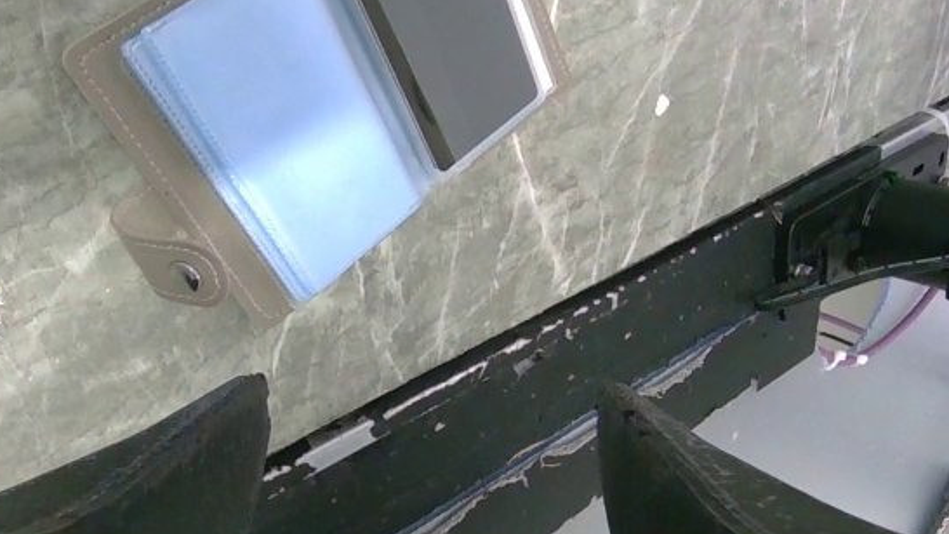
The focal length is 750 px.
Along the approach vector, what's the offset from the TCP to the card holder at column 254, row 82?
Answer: Counting only the direction the gripper points, the card holder at column 254, row 82 is ahead of the jaw tips by 10.7cm.
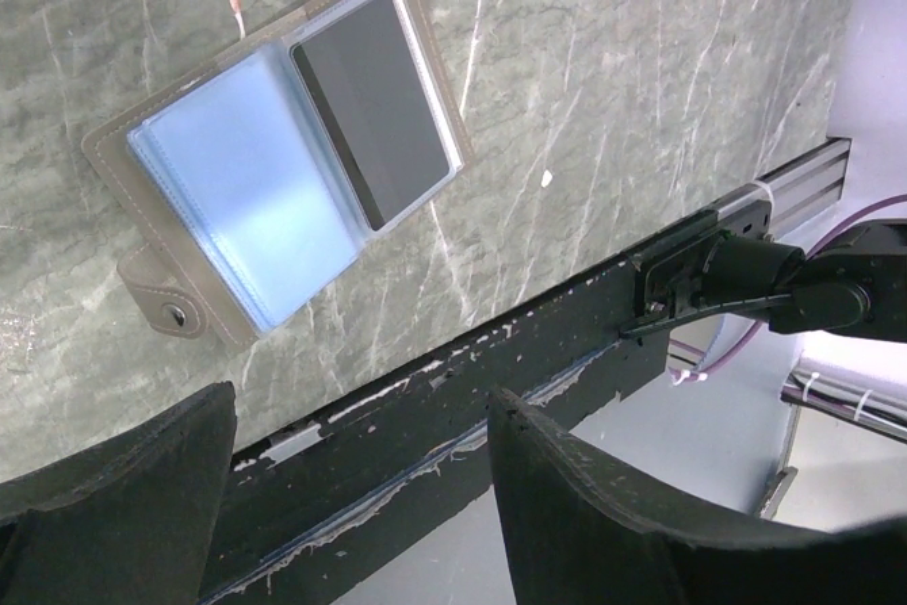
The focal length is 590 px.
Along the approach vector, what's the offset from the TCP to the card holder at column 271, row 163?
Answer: Counting only the direction the gripper points, the card holder is ahead of the jaw tips by 11.5cm.
